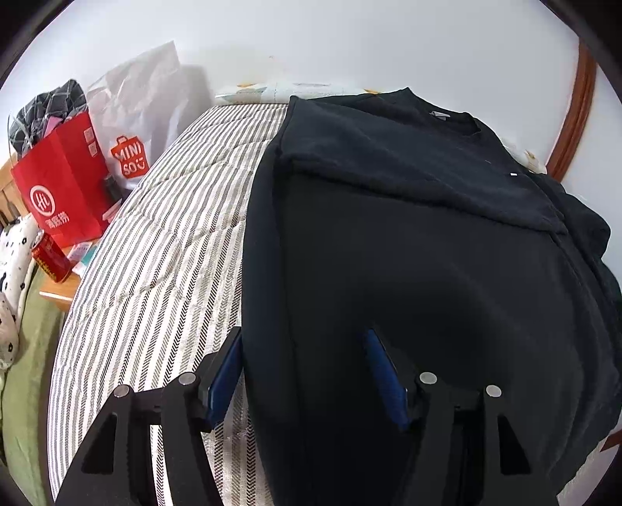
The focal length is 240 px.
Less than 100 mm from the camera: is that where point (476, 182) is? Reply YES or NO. NO
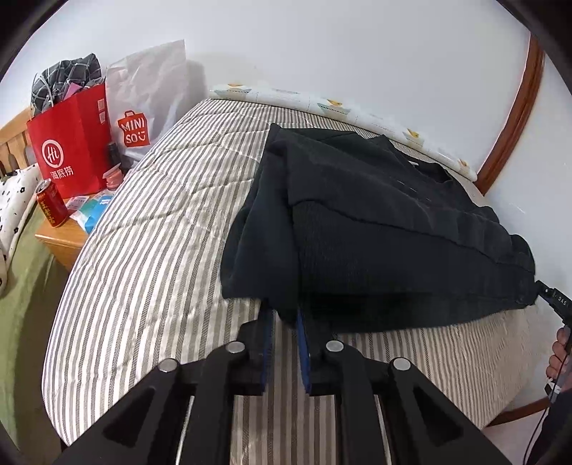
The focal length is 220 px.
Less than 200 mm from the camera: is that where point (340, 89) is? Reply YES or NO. NO
